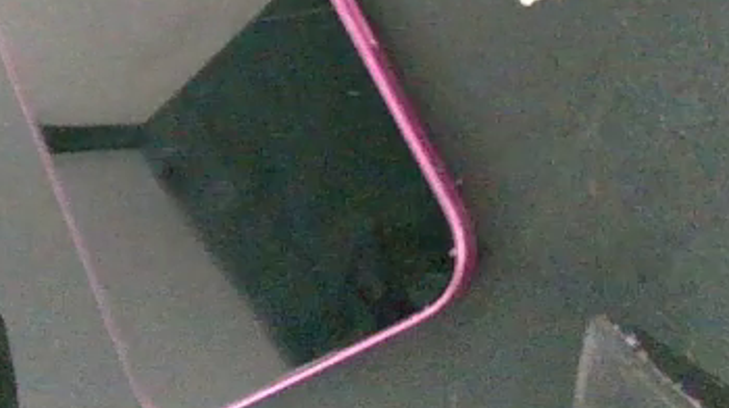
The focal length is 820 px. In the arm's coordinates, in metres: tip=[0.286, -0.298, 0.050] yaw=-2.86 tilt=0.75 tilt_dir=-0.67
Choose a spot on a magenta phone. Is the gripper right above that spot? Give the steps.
Magenta phone: at (261, 207)
Going straight down, the gripper lands at: (407, 329)
Error right in the image ≈ -0.027 m
Error up in the image ≈ 0.019 m
Image right, in the arm's axes = (cos(yaw), sin(yaw)) = (cos(-2.86), sin(-2.86)) = (-0.961, -0.278)
Image up, in the arm's axes = (-sin(yaw), cos(yaw)) = (0.278, -0.961)
Move = error right × image right + error up × image up = -0.027 × (-0.961, -0.278) + 0.019 × (0.278, -0.961) = (0.031, -0.011) m
New position = tip + move = (0.286, -0.298) + (0.031, -0.011) = (0.317, -0.309) m
Length of the move = √(0.031² + (-0.011)²) = 0.033 m
Lined up (within 0.02 m)? 0.033 ≥ 0.02, so no
